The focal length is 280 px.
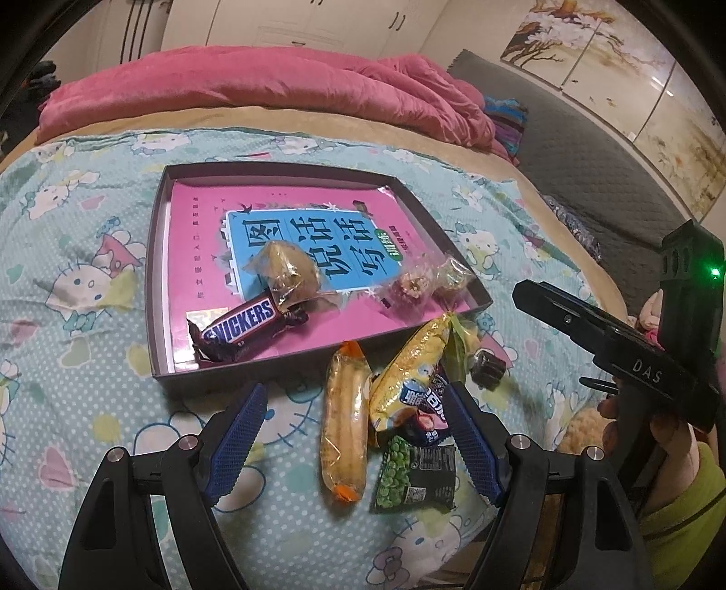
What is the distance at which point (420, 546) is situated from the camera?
0.493 ft

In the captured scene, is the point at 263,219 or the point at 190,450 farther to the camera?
the point at 263,219

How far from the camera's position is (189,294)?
18.1cm

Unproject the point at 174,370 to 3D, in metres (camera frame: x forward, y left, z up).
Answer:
(0.148, 0.117, -0.038)

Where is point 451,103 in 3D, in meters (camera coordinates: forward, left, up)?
(0.808, -0.359, 0.791)

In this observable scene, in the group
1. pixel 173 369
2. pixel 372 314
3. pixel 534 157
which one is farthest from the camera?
pixel 534 157

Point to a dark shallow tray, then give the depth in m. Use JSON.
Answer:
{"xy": [157, 282], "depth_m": 0.166}

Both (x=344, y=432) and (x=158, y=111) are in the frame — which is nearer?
(x=344, y=432)

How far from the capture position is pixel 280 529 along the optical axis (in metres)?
0.123

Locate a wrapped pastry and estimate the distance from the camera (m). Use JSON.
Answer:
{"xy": [286, 272], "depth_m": 0.183}

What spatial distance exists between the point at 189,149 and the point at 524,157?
5.588ft

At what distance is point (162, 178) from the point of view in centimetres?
19.9

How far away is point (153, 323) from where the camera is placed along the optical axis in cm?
13.9

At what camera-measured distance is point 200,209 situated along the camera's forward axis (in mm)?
230

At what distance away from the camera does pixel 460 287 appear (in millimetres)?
269

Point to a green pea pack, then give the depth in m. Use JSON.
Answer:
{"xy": [415, 477], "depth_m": 0.153}

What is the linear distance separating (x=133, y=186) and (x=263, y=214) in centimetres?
16.6

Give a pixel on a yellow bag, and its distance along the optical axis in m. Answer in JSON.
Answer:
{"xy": [409, 377], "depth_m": 0.176}

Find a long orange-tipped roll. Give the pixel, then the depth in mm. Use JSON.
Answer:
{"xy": [345, 422], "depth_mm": 150}

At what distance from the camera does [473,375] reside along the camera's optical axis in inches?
9.89

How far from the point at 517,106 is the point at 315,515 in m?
1.963

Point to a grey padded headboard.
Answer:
(590, 173)

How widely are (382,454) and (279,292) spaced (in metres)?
0.131
